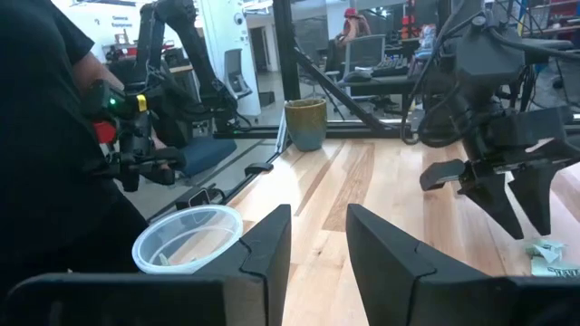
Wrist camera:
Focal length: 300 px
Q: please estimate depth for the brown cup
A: Around 666 millimetres.
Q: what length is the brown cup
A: About 130 millimetres, I think.
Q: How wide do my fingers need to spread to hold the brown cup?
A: 90 millimetres or so.
